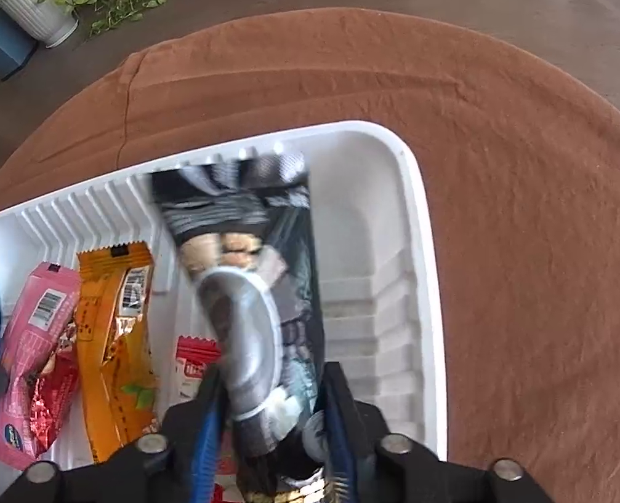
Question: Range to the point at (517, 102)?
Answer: Roughly 6.4 in

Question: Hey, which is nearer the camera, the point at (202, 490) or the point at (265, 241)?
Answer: The point at (202, 490)

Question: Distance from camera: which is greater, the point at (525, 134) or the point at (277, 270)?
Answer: The point at (525, 134)

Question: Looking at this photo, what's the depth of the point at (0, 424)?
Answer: Roughly 5.2 in

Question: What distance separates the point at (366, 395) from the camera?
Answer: Roughly 5.0 in

